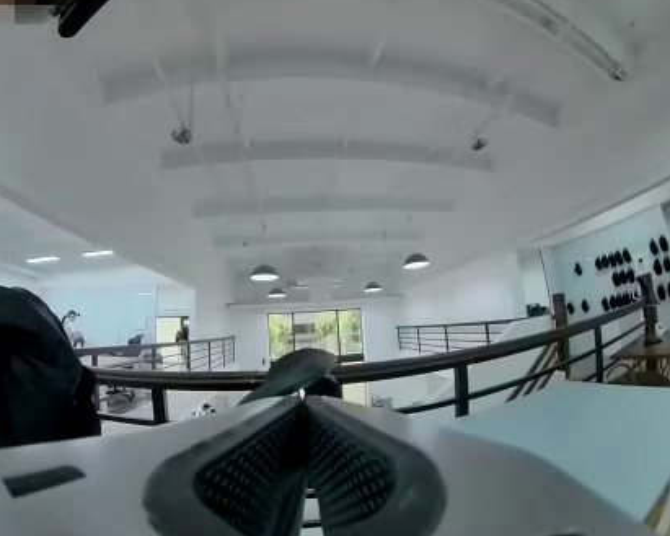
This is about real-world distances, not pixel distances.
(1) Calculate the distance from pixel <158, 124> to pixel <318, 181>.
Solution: About 262.2cm
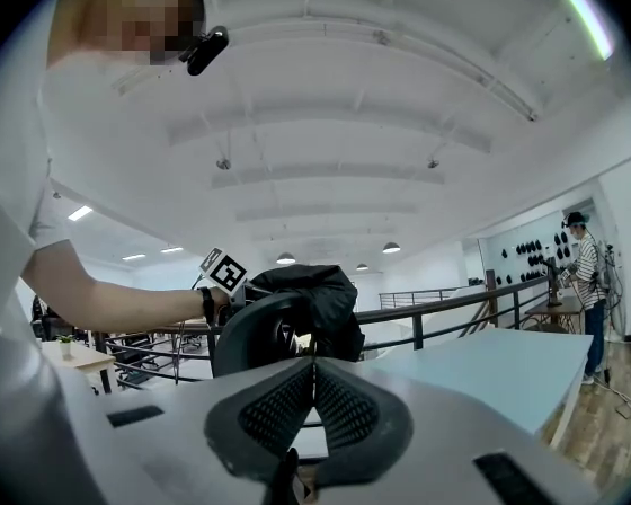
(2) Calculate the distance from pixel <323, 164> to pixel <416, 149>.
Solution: About 186.5cm
